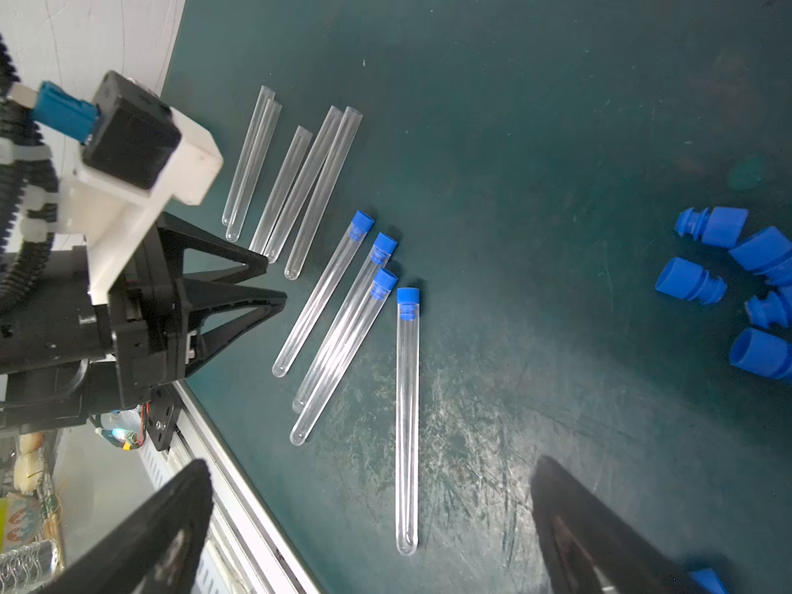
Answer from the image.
the metal rail at (234, 493) side-to-side offset from the jaws: left: 133 millimetres
remaining end effector advance to the metal rail at (234, 493): 149 millimetres
in-hand camera vertical offset from the gripper axis to the metal rail at (234, 493): down: 230 millimetres
